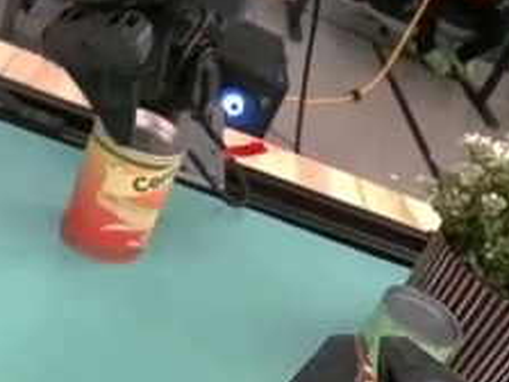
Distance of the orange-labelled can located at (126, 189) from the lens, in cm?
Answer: 52.2 cm
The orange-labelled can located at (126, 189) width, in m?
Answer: 0.064 m
